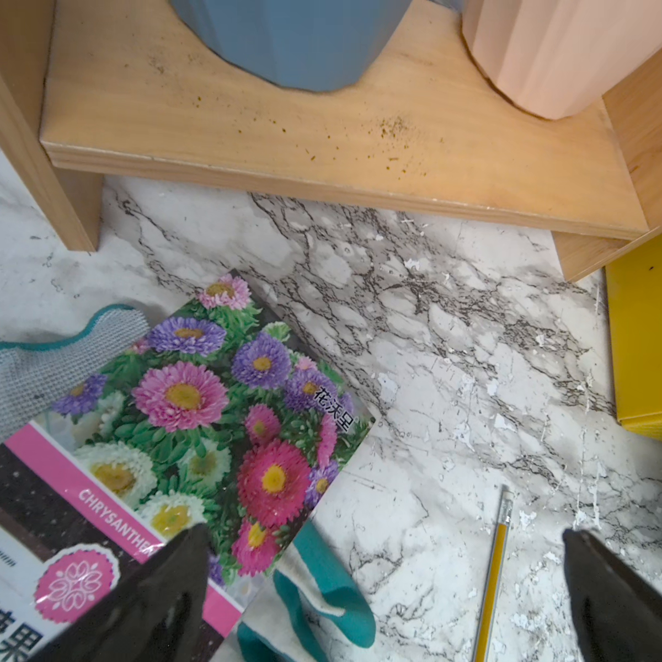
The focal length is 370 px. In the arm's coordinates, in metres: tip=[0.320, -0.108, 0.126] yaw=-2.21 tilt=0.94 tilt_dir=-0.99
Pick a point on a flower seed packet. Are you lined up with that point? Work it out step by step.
Flower seed packet: at (214, 428)
Spot straight below the gripper: (299, 527)
Offset right in the picture ≈ -0.043 m
Offset up in the picture ≈ 0.039 m
Picture right, in the arm's axes = (cos(yaw), sin(yaw)) = (cos(-2.21), sin(-2.21)) = (-0.597, -0.803)
Picture up, in the arm's axes = (-sin(yaw), cos(yaw)) = (0.803, -0.597)
Move = offset right × picture right + offset up × picture up = -0.043 × (-0.597, -0.803) + 0.039 × (0.803, -0.597) = (0.057, 0.011) m
Goal = tip + move = (0.320, -0.108) + (0.057, 0.011) = (0.377, -0.097) m
Distance to move = √(0.057² + 0.011²) = 0.058 m
Lined up (within 0.02 m)? 0.058 ≥ 0.02, so no
